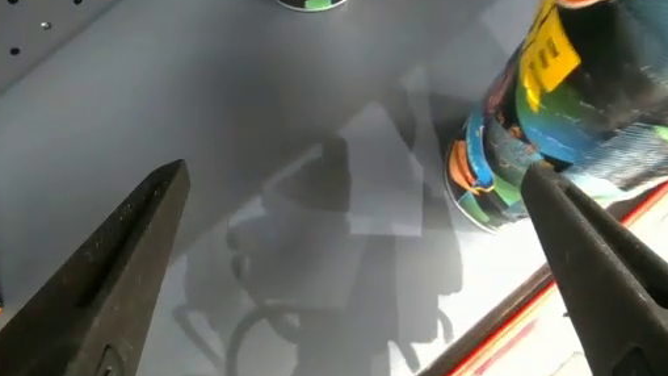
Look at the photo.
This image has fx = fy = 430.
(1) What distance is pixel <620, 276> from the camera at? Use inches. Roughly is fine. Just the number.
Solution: 3
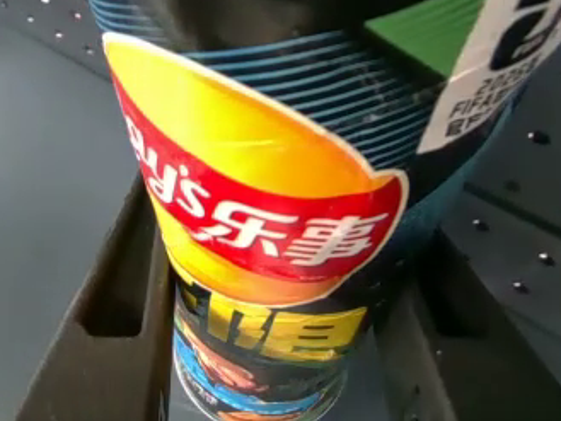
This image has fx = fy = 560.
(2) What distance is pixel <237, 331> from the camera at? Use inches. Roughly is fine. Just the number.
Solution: 4
